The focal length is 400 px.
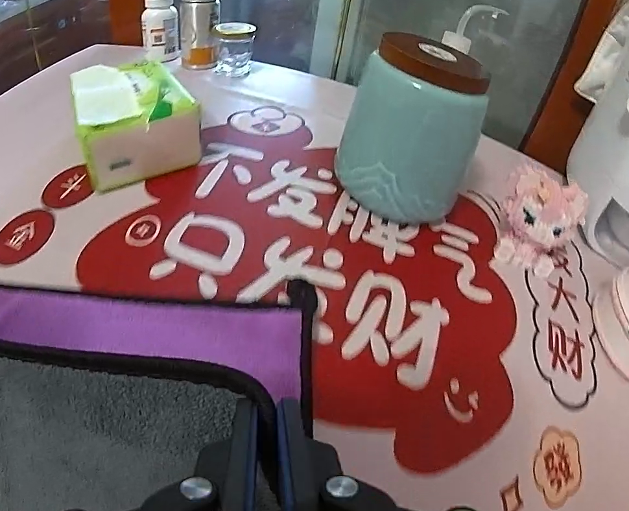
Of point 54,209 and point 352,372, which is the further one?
point 54,209

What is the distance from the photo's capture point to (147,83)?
308 millimetres

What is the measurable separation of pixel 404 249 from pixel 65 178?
0.307m

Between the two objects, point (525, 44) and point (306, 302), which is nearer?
point (306, 302)

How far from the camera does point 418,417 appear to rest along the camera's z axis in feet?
0.726

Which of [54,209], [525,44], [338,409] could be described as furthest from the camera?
[525,44]

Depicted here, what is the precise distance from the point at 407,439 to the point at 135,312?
7.22 inches

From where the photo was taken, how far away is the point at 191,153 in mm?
326

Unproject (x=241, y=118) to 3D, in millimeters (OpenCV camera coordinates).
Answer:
(-75, -151, 410)

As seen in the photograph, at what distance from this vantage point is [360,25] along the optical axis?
0.496 meters

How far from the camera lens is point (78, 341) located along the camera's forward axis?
205 millimetres

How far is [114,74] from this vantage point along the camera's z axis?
31.8cm

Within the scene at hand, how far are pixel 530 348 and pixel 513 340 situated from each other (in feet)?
0.058

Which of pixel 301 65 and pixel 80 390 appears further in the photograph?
pixel 301 65

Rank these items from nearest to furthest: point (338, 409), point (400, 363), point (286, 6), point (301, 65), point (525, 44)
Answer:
point (338, 409), point (400, 363), point (525, 44), point (286, 6), point (301, 65)

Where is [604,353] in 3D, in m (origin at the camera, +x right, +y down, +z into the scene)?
(0.269, 0.077, 0.284)

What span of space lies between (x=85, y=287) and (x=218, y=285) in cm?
9.5

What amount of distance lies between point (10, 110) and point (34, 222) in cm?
27.4

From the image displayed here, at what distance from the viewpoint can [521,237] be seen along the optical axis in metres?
0.318

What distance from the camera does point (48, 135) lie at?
35.5 cm

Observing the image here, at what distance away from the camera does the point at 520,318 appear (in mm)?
290

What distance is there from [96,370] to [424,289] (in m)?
0.230

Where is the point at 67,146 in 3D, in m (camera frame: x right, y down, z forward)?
(-0.249, -0.121, 0.342)
